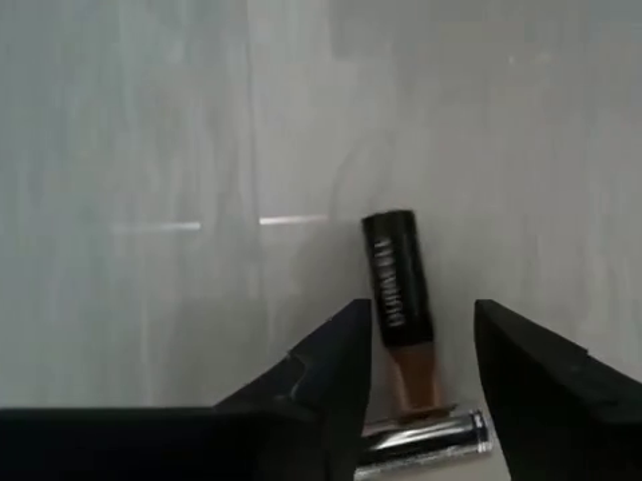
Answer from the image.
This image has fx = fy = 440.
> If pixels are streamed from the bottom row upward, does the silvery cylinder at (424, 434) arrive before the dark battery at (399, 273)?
Yes
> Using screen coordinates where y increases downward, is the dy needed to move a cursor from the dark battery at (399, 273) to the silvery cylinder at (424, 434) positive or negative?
Positive
